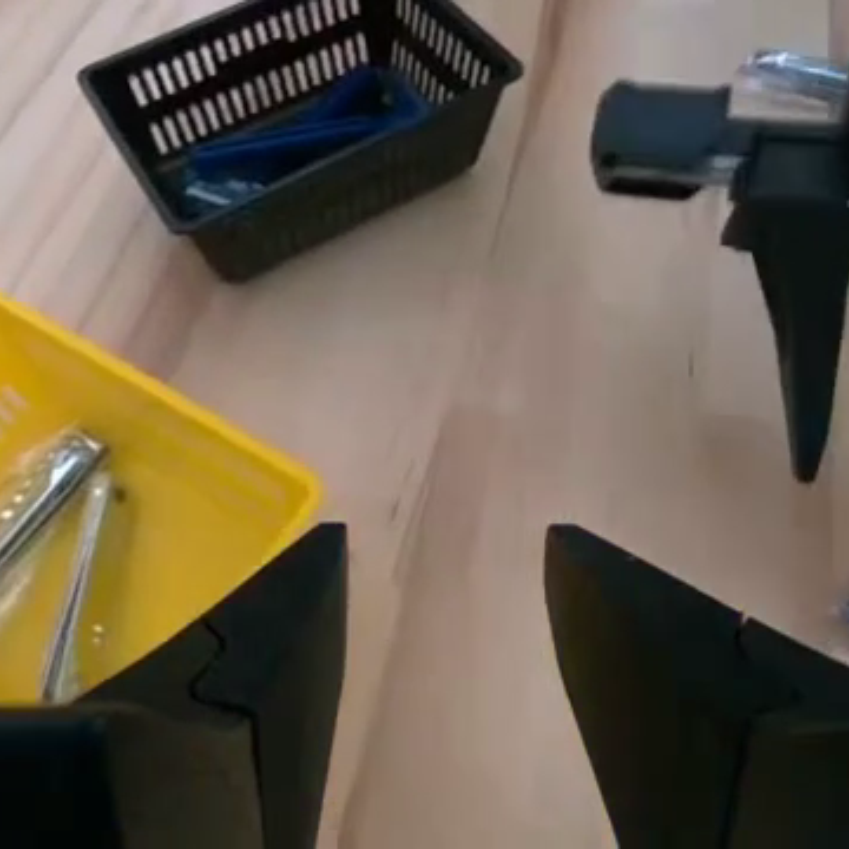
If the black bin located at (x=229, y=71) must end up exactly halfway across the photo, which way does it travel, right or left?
right
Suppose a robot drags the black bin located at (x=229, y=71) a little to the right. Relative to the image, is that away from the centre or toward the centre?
toward the centre
